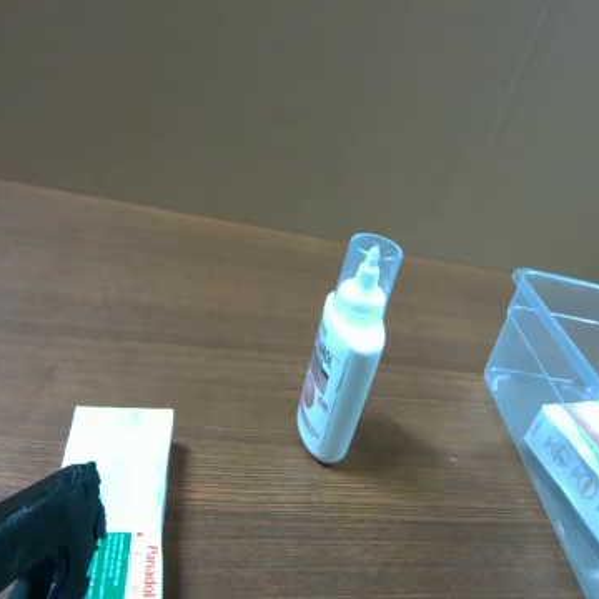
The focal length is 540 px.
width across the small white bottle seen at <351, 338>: 37 mm.
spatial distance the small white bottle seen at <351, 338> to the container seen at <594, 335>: 277 mm.
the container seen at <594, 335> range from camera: 471 mm.
